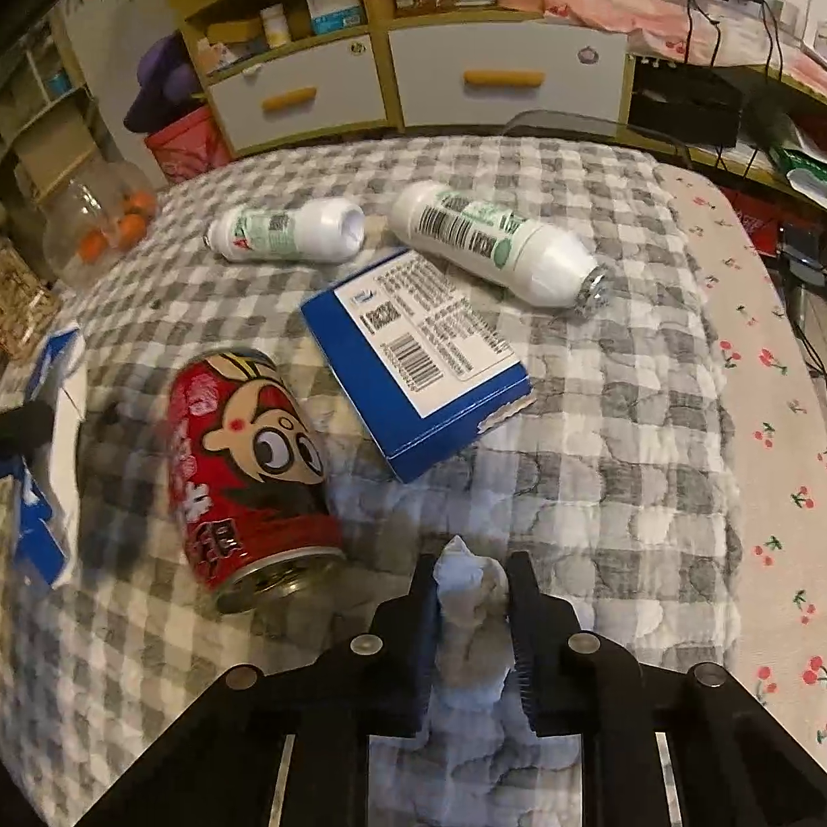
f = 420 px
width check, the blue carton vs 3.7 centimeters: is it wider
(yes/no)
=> Yes.
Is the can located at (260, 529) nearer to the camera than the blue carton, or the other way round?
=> can
